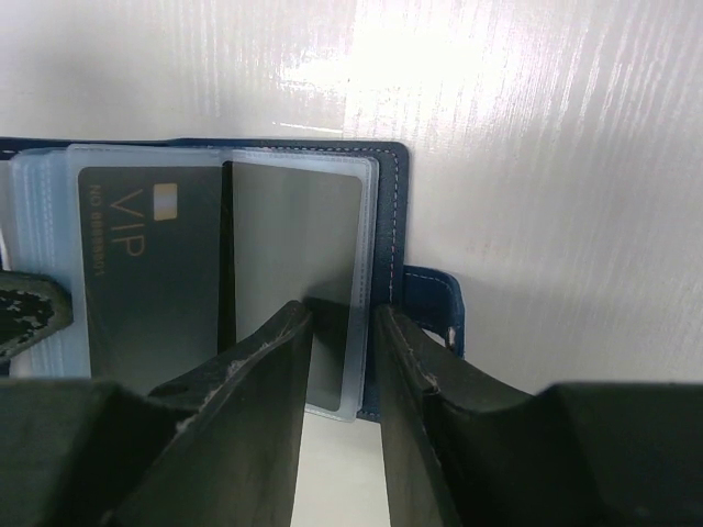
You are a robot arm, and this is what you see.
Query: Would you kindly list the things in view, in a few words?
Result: Blue card holder, cards, gripper fingers, pale surface
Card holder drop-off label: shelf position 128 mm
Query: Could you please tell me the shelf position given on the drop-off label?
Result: The shelf position on the label is 128 mm.
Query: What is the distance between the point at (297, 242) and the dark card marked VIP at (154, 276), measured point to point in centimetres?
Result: 4.8 cm
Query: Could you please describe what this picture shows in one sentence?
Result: A dark gripper reaches over an open blue card holder with clear sleeves and a dark VIP card, lying on a shiny pale surface.
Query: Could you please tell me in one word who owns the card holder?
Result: Unknown
